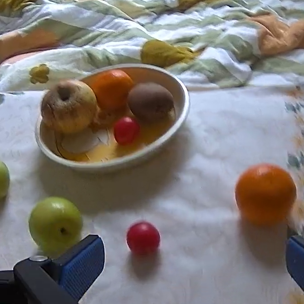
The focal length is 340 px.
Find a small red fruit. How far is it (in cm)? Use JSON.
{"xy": [143, 239], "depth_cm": 28.8}
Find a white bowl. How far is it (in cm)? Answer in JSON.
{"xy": [182, 99], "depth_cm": 40.5}
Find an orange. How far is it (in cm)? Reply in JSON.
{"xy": [266, 193], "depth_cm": 28.6}
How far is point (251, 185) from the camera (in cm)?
29.6
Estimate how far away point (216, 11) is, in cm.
103.5
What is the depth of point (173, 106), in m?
0.416
